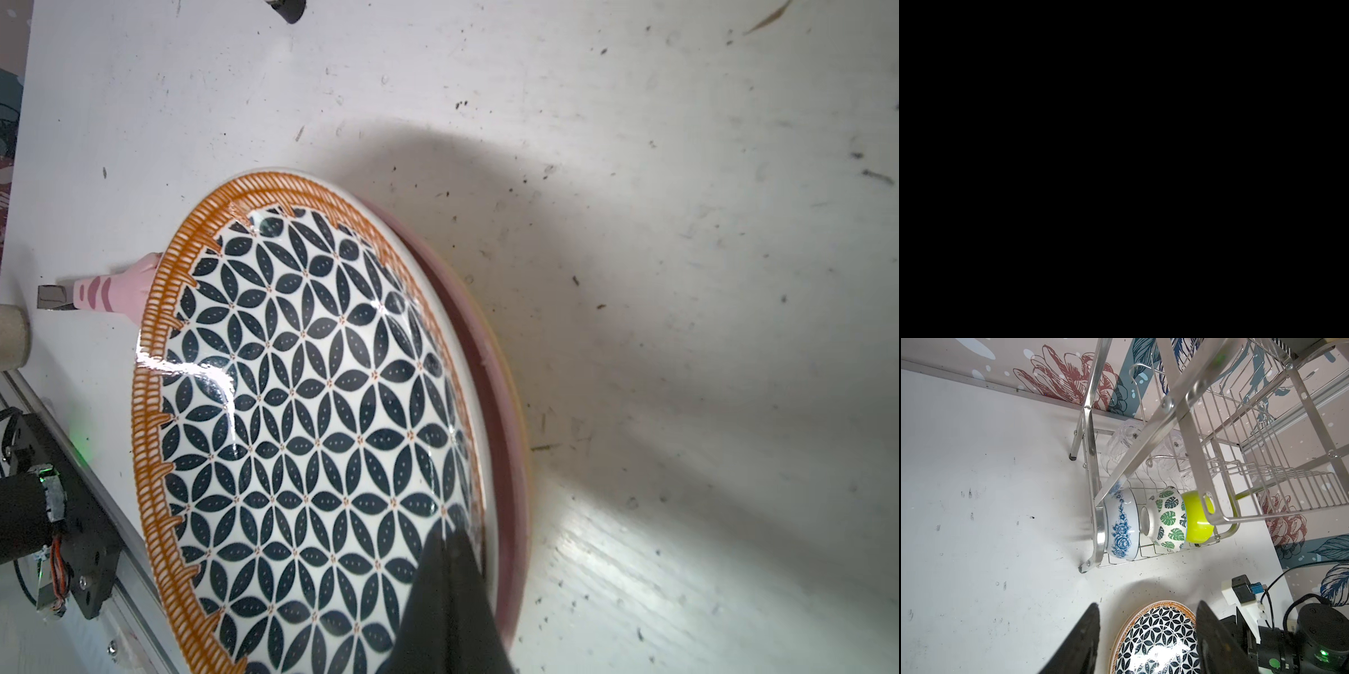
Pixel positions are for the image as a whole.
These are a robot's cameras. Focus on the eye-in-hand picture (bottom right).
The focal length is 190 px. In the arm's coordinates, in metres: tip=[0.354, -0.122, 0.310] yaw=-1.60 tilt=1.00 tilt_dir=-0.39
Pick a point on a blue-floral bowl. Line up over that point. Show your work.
Blue-floral bowl: pixel (1122, 524)
Where the gripper would land: (1060, 602)
Offset right in the picture: about 0.047 m
Offset up in the picture: about 0.095 m
Picture right, in the arm's axes = (cos(yaw), sin(yaw)) = (cos(-1.60), sin(-1.60)) = (-0.029, -1.000)
Picture up, in the arm's axes = (-sin(yaw), cos(yaw)) = (1.000, -0.029)
Move = offset right * picture right + offset up * picture up = 0.047 * (-0.029, -1.000) + 0.095 * (1.000, -0.029) = (0.094, -0.050) m
New position = tip + move = (0.354, -0.122) + (0.094, -0.050) = (0.448, -0.172) m
Length of the move = sqrt(0.094^2 + (-0.050)^2) = 0.106 m
Lined up before the move (within 0.02 m)? 0.106 >= 0.02, so no
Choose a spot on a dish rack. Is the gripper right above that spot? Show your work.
Dish rack: pixel (1199, 454)
Where the gripper would land: (1060, 602)
Offset right in the picture: about 0.021 m
Offset up in the picture: about 0.078 m
Picture right, in the arm's axes = (cos(yaw), sin(yaw)) = (cos(-1.60), sin(-1.60)) = (-0.029, -1.000)
Picture up, in the arm's axes = (-sin(yaw), cos(yaw)) = (1.000, -0.029)
Move = offset right * picture right + offset up * picture up = 0.021 * (-0.029, -1.000) + 0.078 * (1.000, -0.029) = (0.077, -0.023) m
New position = tip + move = (0.354, -0.122) + (0.077, -0.023) = (0.431, -0.145) m
Length of the move = sqrt(0.077^2 + (-0.023)^2) = 0.080 m
Lined up (within 0.02 m)? 0.080 >= 0.02, so no
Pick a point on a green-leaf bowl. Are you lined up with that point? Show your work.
Green-leaf bowl: pixel (1169, 518)
Where the gripper would land: (1060, 602)
Offset right in the picture: about 0.133 m
Offset up in the picture: about 0.121 m
Picture right, in the arm's axes = (cos(yaw), sin(yaw)) = (cos(-1.60), sin(-1.60)) = (-0.029, -1.000)
Picture up, in the arm's axes = (-sin(yaw), cos(yaw)) = (1.000, -0.029)
Move = offset right * picture right + offset up * picture up = 0.133 * (-0.029, -1.000) + 0.121 * (1.000, -0.029) = (0.117, -0.137) m
New position = tip + move = (0.354, -0.122) + (0.117, -0.137) = (0.471, -0.259) m
Length of the move = sqrt(0.117^2 + (-0.137)^2) = 0.180 m
Lined up (within 0.02 m)? 0.180 >= 0.02, so no
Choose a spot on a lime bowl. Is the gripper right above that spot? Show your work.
Lime bowl: pixel (1197, 518)
Where the gripper would land: (1060, 602)
Offset right in the picture: about 0.208 m
Offset up in the picture: about 0.136 m
Picture right, in the arm's axes = (cos(yaw), sin(yaw)) = (cos(-1.60), sin(-1.60)) = (-0.029, -1.000)
Picture up, in the arm's axes = (-sin(yaw), cos(yaw)) = (1.000, -0.029)
Move = offset right * picture right + offset up * picture up = 0.208 * (-0.029, -1.000) + 0.136 * (1.000, -0.029) = (0.130, -0.212) m
New position = tip + move = (0.354, -0.122) + (0.130, -0.212) = (0.484, -0.334) m
Length of the move = sqrt(0.130^2 + (-0.212)^2) = 0.249 m
Lined up (within 0.02 m)? 0.249 >= 0.02, so no
